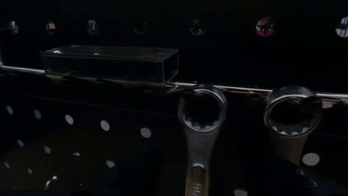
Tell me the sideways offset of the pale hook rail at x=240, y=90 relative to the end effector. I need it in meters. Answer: 0.017 meters right
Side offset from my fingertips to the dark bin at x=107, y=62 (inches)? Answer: 1.7 inches left
